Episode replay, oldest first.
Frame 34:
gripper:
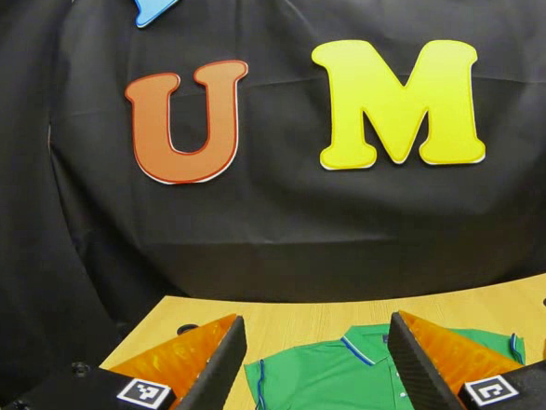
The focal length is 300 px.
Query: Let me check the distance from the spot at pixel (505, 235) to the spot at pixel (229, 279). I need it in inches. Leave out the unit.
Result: 25.2
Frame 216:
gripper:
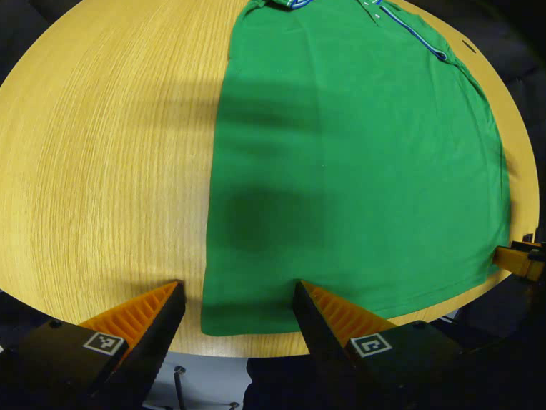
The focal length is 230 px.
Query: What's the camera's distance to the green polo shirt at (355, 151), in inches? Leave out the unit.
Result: 6.2
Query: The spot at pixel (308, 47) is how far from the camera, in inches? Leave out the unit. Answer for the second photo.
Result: 6.4
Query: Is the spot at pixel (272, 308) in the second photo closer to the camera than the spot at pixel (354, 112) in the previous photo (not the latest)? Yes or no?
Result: Yes
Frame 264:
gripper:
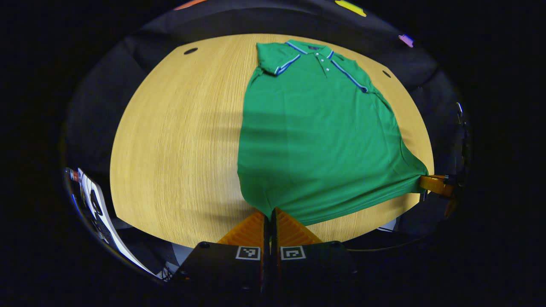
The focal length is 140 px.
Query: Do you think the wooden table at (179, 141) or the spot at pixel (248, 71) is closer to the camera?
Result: wooden table at (179, 141)
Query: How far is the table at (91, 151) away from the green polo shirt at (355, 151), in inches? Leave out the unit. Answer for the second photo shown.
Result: 7.9
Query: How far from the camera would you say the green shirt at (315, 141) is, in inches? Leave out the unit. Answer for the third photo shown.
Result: 8.8
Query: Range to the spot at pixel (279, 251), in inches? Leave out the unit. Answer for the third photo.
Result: 2.6
